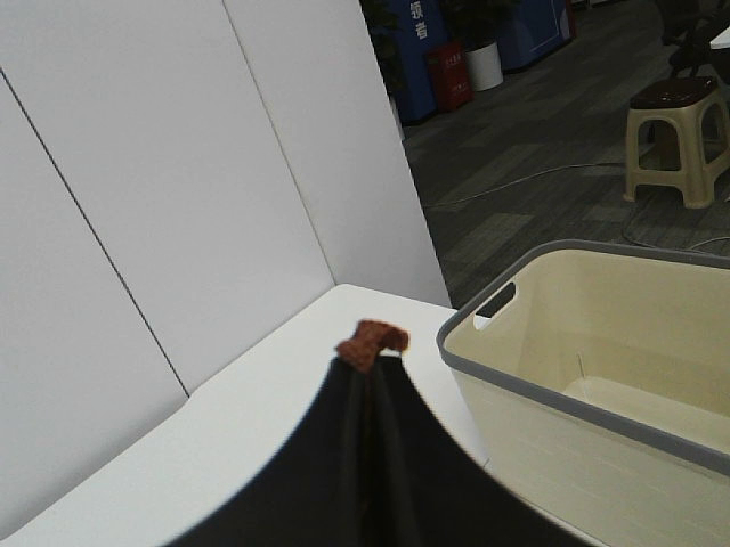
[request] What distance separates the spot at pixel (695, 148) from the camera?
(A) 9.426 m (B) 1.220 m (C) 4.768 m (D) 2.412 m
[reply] (D) 2.412 m
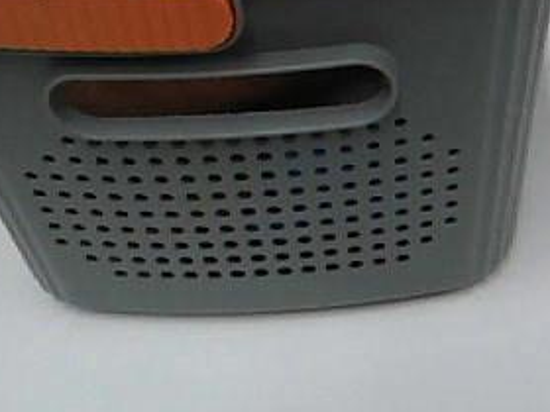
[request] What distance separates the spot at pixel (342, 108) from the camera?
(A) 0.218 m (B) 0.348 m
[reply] (B) 0.348 m
